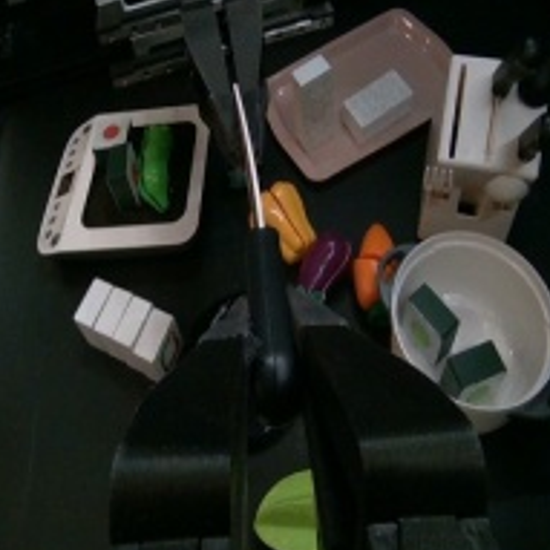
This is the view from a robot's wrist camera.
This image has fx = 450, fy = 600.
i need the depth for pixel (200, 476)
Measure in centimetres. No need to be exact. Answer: 7 centimetres
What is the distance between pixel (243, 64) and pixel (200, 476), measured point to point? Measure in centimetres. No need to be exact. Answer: 21 centimetres
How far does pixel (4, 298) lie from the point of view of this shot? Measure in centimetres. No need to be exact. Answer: 44 centimetres
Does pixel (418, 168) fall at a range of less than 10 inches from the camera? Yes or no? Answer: no
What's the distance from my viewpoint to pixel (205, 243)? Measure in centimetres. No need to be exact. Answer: 45 centimetres
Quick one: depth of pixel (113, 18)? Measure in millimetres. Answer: 287 millimetres
